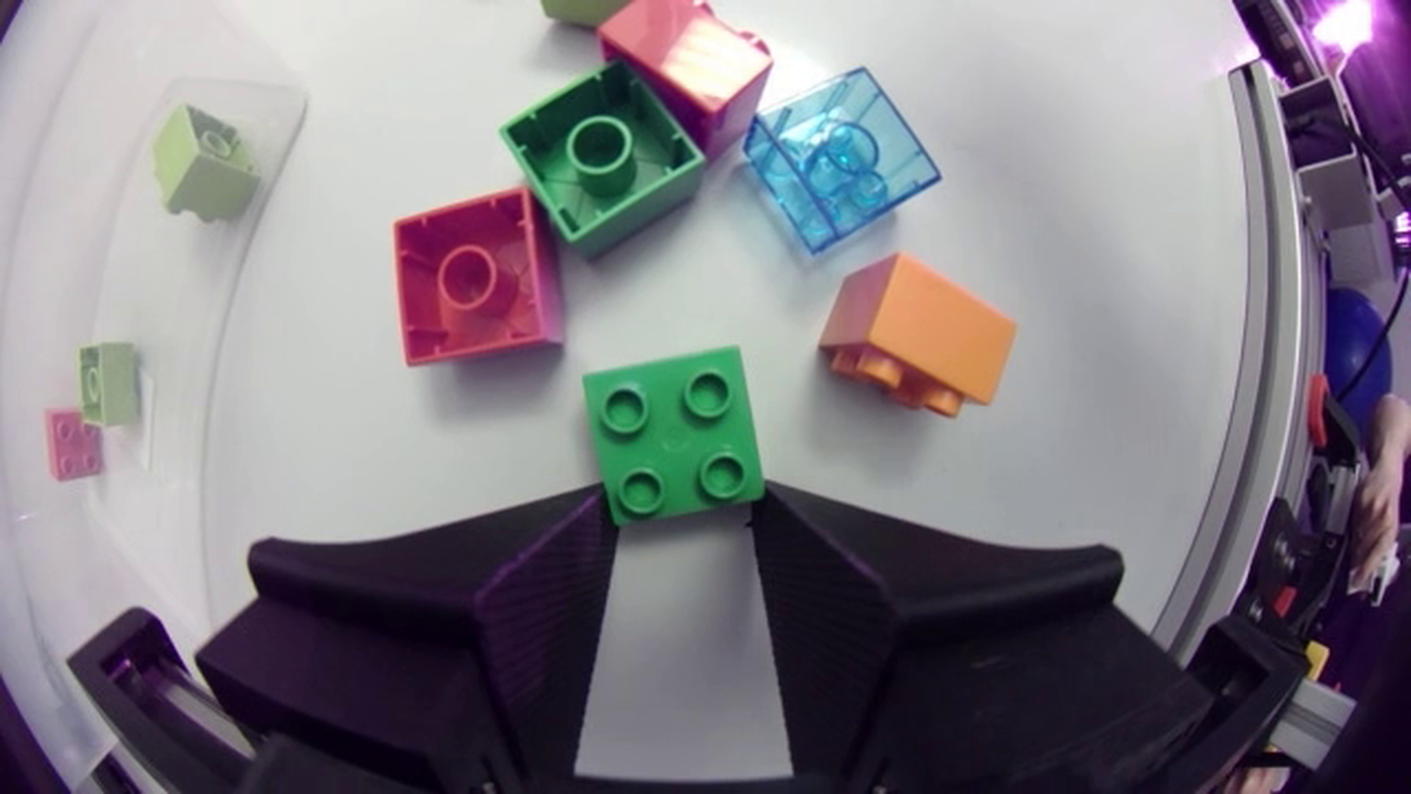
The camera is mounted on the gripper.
Set the gripper width for the green four-stud brick near 671,433: how wide is it in mm? Just the number. -> 32
For this image, determine the depth of the red brick near 688,62. In mm, please. Just the number. -> 86
